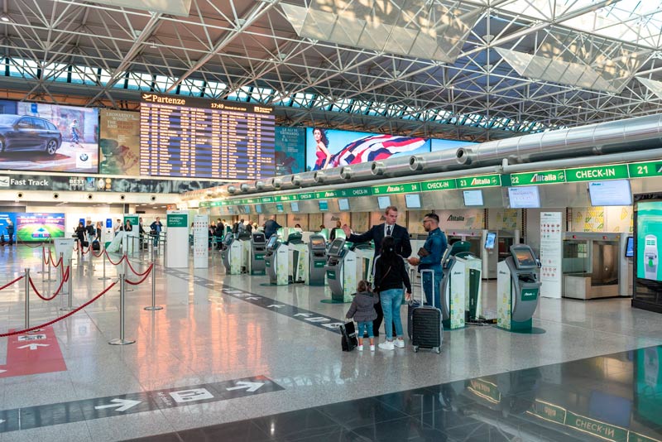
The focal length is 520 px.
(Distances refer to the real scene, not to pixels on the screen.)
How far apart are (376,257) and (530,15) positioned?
1418 cm

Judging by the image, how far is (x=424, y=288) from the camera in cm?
704

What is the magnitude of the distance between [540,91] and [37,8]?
27.4m

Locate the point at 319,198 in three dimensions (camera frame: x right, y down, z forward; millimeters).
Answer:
(-448, -850, 19391)

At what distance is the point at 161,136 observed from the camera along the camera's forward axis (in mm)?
25047

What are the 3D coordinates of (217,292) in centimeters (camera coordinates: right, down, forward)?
(-250, 157, 1141)

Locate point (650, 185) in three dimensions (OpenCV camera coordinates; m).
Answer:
(5.74, -0.63, 9.32)

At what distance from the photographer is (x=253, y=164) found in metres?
27.6

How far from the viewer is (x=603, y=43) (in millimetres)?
19984

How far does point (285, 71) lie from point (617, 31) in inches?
659

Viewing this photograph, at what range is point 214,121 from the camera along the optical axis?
86.1ft

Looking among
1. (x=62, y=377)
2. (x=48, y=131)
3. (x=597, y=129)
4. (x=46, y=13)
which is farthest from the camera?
(x=48, y=131)

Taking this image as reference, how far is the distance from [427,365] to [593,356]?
206 cm

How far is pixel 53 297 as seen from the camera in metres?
9.45

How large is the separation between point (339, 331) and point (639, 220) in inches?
259

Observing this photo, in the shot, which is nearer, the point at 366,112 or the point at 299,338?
the point at 299,338

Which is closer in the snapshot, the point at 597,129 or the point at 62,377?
the point at 62,377

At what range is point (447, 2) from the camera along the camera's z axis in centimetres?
1620

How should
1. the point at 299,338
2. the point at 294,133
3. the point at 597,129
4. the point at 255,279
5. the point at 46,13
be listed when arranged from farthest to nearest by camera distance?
the point at 294,133, the point at 46,13, the point at 255,279, the point at 597,129, the point at 299,338

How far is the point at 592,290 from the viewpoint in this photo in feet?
36.6

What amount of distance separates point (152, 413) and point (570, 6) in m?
17.1

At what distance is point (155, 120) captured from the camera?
81.4ft

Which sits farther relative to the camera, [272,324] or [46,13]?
[46,13]
